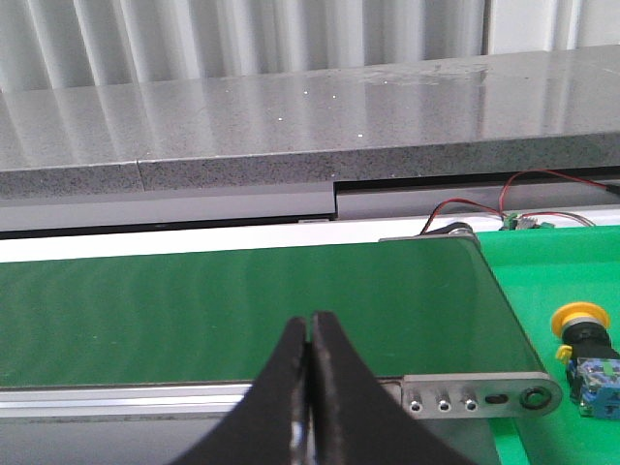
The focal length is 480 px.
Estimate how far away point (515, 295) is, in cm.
42.6
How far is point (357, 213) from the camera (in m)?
0.60
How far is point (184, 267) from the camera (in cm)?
38.8
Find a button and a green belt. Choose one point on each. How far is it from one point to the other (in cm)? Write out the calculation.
Button: at (586, 357), depth ≈ 31.6 cm
Green belt: at (243, 310), depth ≈ 32.9 cm
Difference in the image plane ≈ 22.9 cm
Depth difference = 32.9 - 31.6 = 1.3 cm
Distance = sqrt(difference in the image plane^2 + depth difference^2) = sqrt(22.9^2 + 1.3^2) = 22.9 cm
